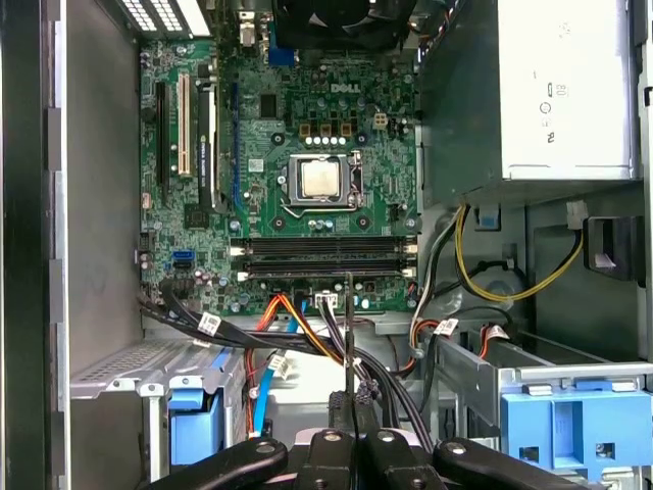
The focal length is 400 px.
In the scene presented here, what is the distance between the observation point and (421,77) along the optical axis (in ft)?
1.209

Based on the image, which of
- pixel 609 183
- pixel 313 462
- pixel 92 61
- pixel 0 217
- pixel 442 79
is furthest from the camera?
pixel 442 79

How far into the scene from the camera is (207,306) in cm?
35.2

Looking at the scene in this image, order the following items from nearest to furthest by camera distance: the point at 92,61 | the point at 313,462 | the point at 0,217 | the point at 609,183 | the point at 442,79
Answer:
1. the point at 313,462
2. the point at 0,217
3. the point at 609,183
4. the point at 92,61
5. the point at 442,79

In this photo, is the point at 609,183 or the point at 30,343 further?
the point at 609,183

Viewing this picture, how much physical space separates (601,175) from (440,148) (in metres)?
0.125

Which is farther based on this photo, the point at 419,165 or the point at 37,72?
the point at 419,165

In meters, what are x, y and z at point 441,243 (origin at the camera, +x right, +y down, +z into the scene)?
(0.102, -0.005, 0.358)

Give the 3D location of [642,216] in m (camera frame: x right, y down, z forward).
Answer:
(0.181, -0.019, 0.229)

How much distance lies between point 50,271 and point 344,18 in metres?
0.238

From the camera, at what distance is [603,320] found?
0.909 ft

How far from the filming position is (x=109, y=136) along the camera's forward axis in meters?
0.302

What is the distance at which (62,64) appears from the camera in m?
0.202

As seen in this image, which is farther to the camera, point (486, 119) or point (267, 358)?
point (267, 358)

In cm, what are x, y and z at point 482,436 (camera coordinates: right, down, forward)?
(10.1, 12.1, 26.0)

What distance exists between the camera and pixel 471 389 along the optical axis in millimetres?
253

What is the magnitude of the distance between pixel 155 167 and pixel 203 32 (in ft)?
0.410

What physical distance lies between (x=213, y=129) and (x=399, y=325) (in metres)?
0.228

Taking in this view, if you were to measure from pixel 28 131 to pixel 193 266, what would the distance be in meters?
0.175

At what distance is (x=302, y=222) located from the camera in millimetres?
360

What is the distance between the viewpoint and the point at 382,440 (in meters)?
0.112

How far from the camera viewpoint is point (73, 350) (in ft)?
0.825

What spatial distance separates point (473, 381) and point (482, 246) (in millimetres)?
166
